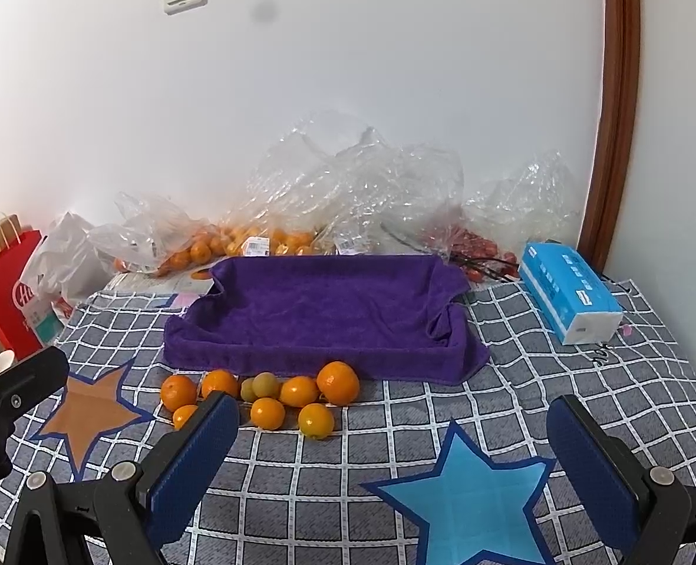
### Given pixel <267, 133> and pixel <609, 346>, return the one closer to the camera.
Closer: pixel <609, 346>

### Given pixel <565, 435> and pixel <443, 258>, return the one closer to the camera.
Closer: pixel <565, 435>

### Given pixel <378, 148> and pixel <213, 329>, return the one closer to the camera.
Closer: pixel <213, 329>

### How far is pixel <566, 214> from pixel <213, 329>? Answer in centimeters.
It's about 56.3 centimetres.

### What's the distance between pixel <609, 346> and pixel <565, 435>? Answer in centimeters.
About 39.6 centimetres apart.

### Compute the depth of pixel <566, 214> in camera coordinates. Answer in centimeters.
51.1 centimetres, roughly.

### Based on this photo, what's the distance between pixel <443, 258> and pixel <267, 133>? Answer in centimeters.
About 37.8 centimetres apart.

